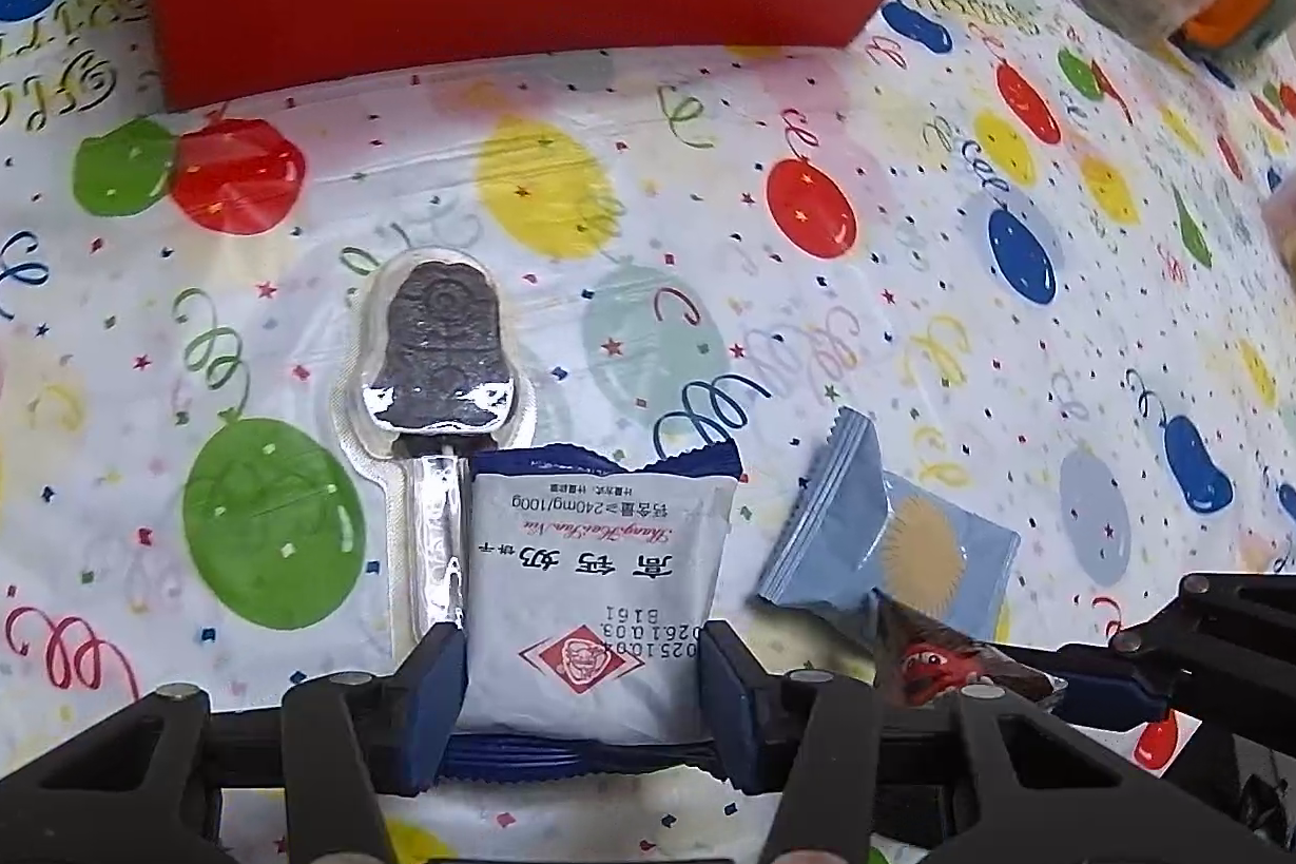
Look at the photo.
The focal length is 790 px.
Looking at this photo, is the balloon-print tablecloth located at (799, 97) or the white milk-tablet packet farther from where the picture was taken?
The balloon-print tablecloth.
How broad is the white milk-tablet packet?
1.9 in.
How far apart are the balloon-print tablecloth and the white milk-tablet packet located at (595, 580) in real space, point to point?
8.8 in.
